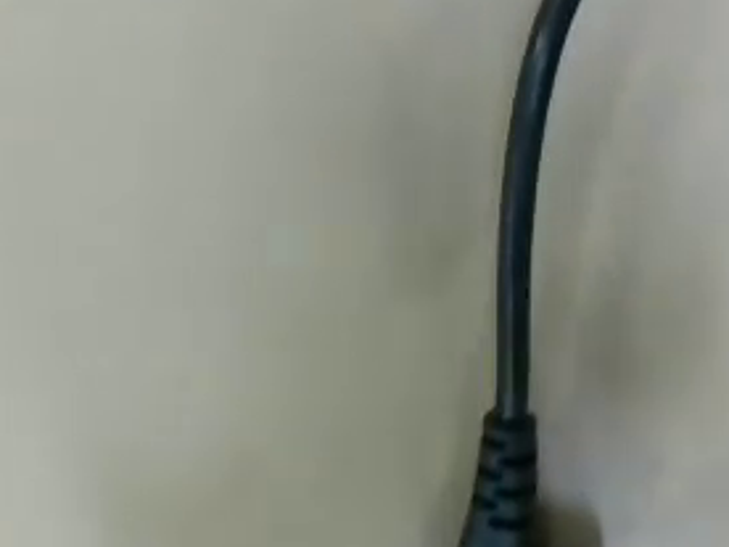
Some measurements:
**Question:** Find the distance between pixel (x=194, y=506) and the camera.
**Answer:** about 0.215 meters

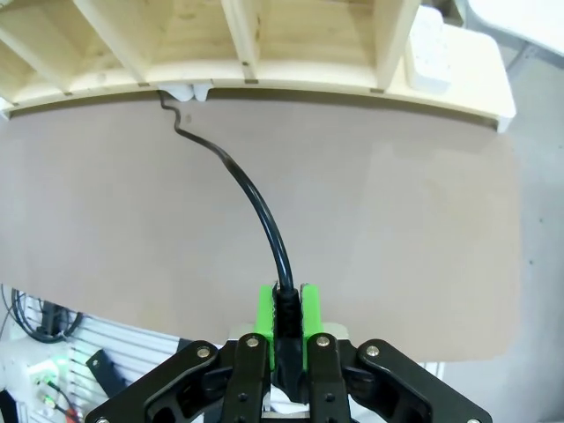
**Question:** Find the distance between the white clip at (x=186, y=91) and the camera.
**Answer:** about 0.508 meters

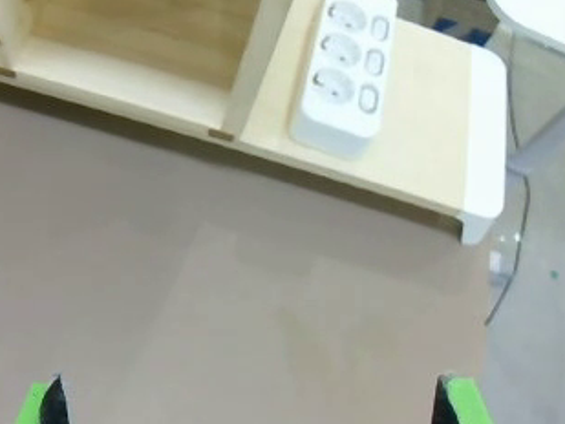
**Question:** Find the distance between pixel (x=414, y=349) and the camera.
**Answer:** about 0.568 meters

